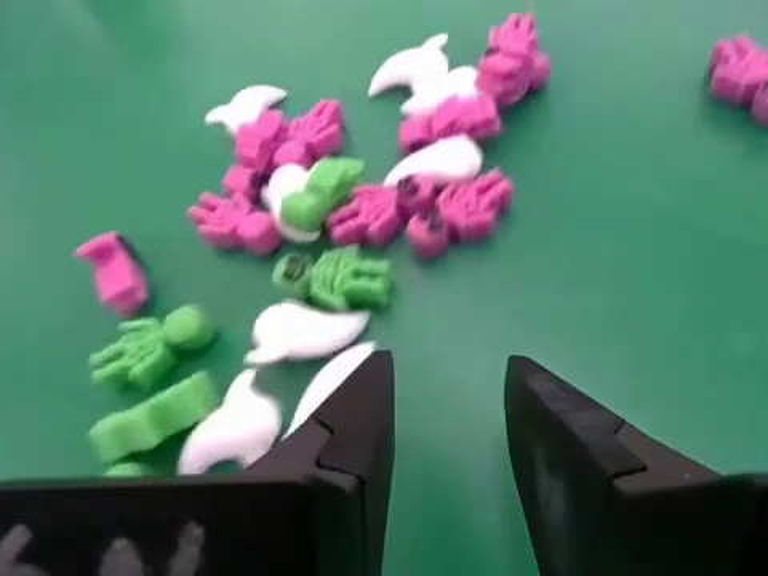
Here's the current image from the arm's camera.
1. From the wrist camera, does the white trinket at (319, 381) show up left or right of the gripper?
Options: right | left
left
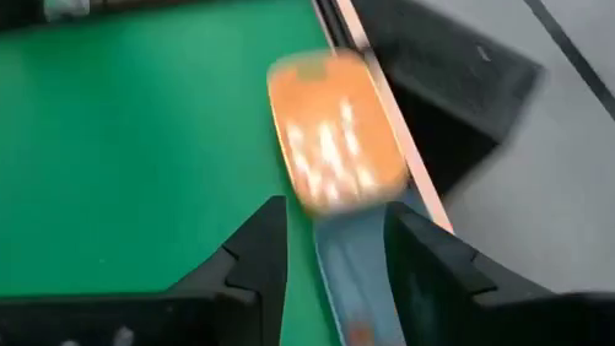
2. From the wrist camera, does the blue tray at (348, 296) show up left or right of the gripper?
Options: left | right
right
